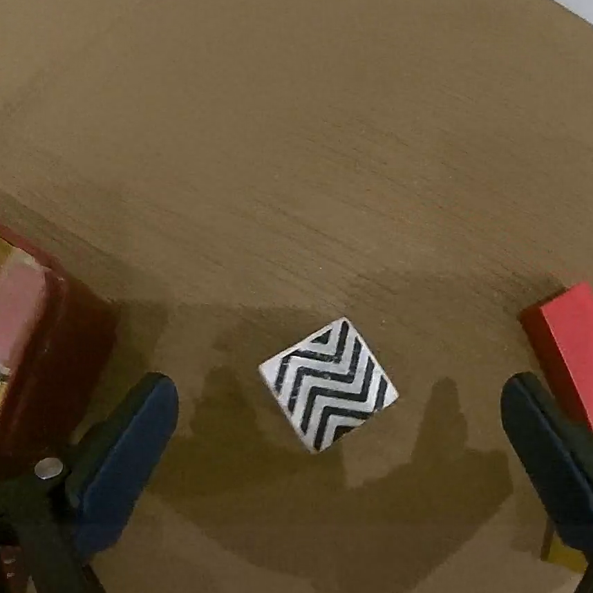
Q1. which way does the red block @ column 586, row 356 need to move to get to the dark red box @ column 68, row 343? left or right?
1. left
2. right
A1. 1

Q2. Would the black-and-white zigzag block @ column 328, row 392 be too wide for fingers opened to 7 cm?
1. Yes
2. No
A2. 2

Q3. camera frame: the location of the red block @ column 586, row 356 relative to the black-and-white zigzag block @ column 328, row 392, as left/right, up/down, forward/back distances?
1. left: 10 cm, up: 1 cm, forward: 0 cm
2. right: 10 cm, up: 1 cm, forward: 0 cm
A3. 2

